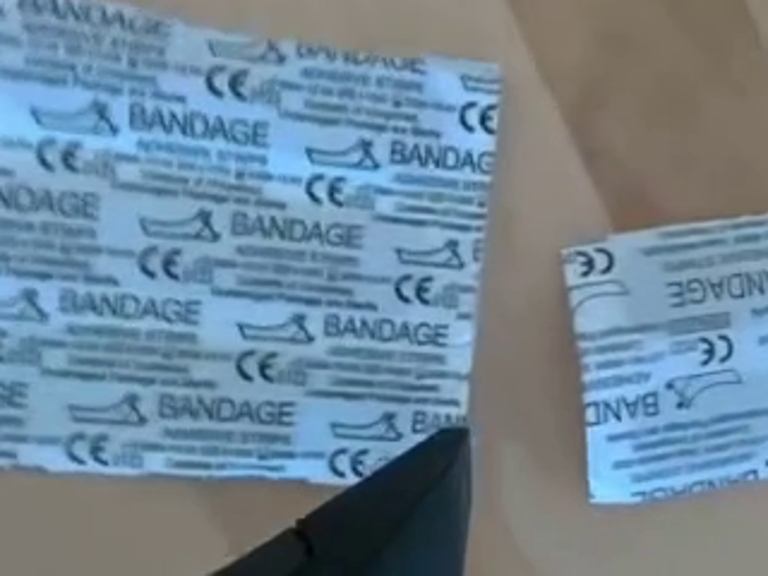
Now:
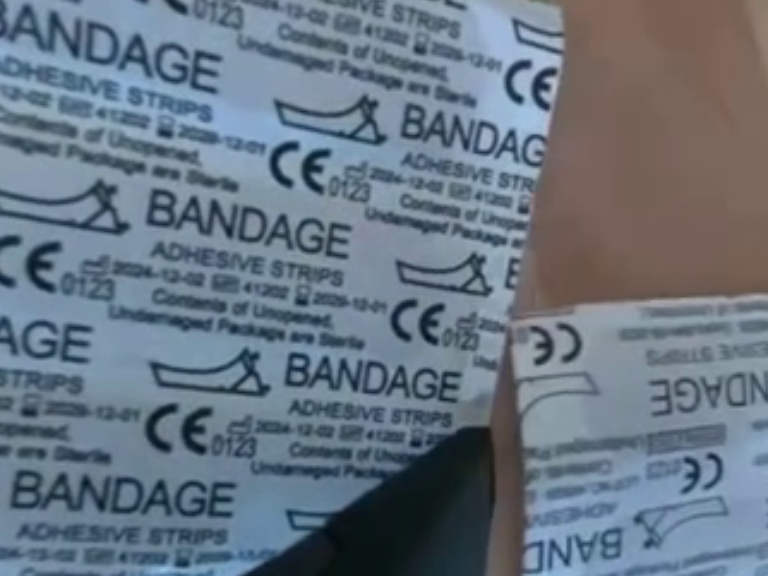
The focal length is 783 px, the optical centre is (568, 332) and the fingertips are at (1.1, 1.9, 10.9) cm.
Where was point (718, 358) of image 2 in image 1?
[719, 263]
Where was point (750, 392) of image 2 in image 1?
[747, 287]
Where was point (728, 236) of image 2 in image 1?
[740, 172]
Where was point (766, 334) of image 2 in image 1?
[756, 244]
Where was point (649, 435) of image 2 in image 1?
[669, 321]
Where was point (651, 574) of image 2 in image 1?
[686, 430]
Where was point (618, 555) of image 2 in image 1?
[657, 413]
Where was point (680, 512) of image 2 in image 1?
[702, 380]
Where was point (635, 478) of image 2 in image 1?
[662, 353]
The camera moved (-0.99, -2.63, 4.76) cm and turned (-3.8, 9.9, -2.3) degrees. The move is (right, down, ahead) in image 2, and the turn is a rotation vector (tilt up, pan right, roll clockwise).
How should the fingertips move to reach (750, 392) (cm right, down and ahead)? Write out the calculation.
Same point in image 1: (747, 287)
Lens distortion: small
Corrected for the turn = (747, 287) rotated by (3.8, -9.9, 2.3) degrees = (612, 241)
Shift in y = 241 - 392 = -151 px
Pixels from centre = 241 - 332 = -91 px
Depth = (focal length * move down - pixels from centre * move ahead) / shift = (783 * (-2.63) - (-91) * 4.76) / (-151) = (-2059.29 - (-433.16)) / (-151) = -1626.13 / (-151) = 10.8 cm
Right of the camera = (x - centre x) * depth / focal length = (750 - 568) * 10.8 / 783 = 2.5 cm
Down from the camera = (y - centre y) * depth / focal length = (392 - 332) * 10.8 / 783 = 0.8 cm
From the fingertips = (right, down, depth) - fingertips = (2.5, 0.8, 10.8) - (1.1, 1.9, 10.9) = (1.4, -1.1, -0.1) cm
Between the fingers? maybe
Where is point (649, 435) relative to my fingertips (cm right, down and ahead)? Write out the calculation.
Same point in image 1: (669, 321)
Lens distortion: small
Corrected for the turn = (669, 321) rotated by (3.8, -9.9, 2.3) degrees = (535, 270)
Shift in y = 270 - 435 = -165 px
Pixels from centre = 270 - 332 = -62 px
Depth = (focal length * move down - pixels from centre * move ahead) / shift = (783 * (-2.63) - (-62) * 4.76) / (-165) = (-2059.29 - (-295.12)) / (-165) = -1764.17 / (-165) = 10.7 cm
Right of the camera = (x - centre x) * depth / focal length = (649 - 568) * 10.7 / 783 = 1.1 cm
Down from the camera = (y - centre y) * depth / focal length = (435 - 332) * 10.7 / 783 = 1.4 cm
From the fingertips = (right, down, depth) - fingertips = (1.1, 1.4, 10.7) - (1.1, 1.9, 10.9) = (0.0, -0.5, -0.2) cm
Between the fingers? yes
